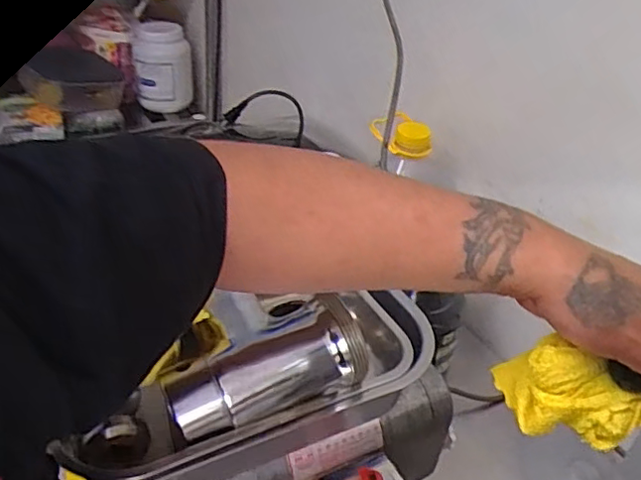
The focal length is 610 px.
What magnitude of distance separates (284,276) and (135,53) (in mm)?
1422

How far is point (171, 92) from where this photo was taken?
1.679 m

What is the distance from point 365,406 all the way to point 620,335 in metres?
0.235

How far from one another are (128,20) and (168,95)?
217 mm

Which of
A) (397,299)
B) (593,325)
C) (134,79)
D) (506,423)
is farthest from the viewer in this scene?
(134,79)

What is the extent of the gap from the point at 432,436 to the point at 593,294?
1.247ft

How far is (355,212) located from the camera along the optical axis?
1.236 feet

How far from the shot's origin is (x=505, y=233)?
0.368 meters

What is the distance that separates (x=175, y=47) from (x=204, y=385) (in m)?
1.277

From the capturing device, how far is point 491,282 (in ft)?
1.243

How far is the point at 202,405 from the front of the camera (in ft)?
1.515

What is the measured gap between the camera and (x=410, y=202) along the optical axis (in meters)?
0.378

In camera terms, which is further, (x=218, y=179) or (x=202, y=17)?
(x=202, y=17)

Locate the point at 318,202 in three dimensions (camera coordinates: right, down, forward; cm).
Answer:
(-0.2, -2.3, 37.5)

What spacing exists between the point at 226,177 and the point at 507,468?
1.908 ft

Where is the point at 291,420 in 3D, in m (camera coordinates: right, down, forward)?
(-0.023, 0.145, 0.488)

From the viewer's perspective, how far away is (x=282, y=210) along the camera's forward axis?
0.372 meters

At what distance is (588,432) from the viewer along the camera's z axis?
37.8 cm

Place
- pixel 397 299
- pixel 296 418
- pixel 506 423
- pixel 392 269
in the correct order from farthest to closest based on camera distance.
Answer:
pixel 506 423
pixel 397 299
pixel 296 418
pixel 392 269

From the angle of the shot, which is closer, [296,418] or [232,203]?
[232,203]

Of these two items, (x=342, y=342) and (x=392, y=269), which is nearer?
(x=392, y=269)

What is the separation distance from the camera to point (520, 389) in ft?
1.356

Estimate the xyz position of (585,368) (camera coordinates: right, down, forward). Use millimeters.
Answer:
(165, 80, 379)
